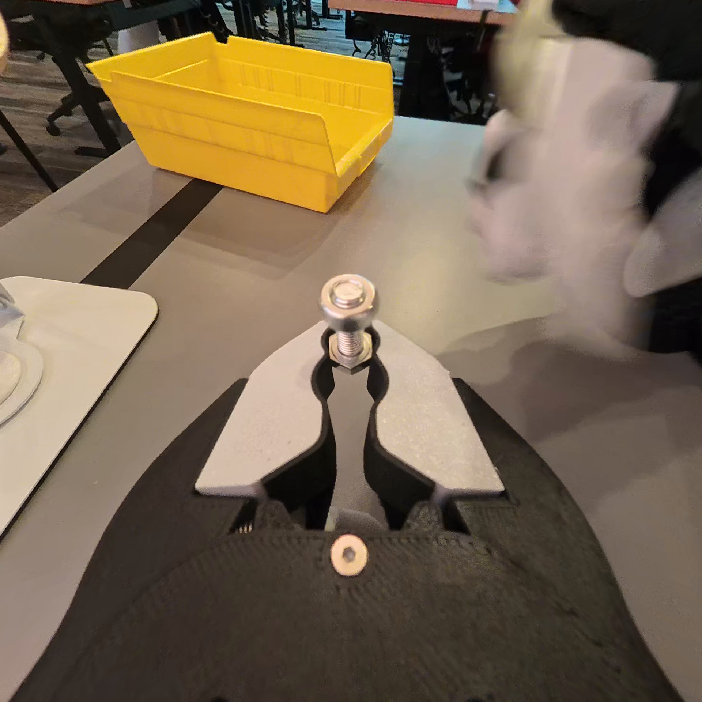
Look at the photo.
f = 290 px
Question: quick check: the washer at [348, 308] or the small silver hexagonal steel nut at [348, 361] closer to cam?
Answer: washer

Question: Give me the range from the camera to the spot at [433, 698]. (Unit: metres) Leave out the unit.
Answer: 0.036

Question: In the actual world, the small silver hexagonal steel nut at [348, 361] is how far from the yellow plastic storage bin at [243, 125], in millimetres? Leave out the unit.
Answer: 326

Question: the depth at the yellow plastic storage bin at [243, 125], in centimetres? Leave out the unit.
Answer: 30.4

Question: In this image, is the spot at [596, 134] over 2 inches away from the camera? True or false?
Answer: true

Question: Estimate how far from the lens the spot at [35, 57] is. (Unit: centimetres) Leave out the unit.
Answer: 308.8

